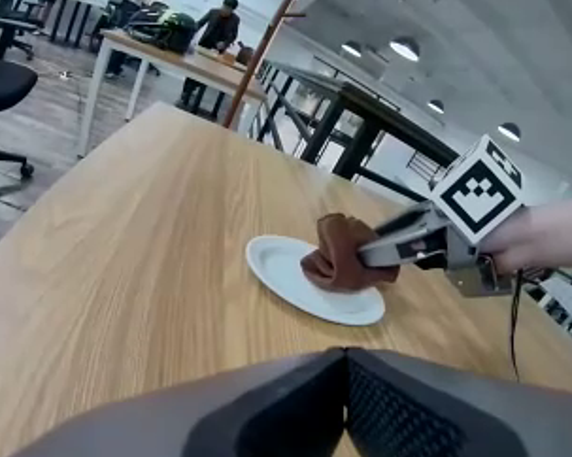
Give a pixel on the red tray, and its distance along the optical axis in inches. no red tray in this image
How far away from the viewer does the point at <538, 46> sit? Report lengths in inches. 104.6 in
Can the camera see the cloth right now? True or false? true
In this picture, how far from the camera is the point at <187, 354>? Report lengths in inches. 7.8 in
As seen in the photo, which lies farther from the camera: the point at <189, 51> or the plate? the point at <189, 51>
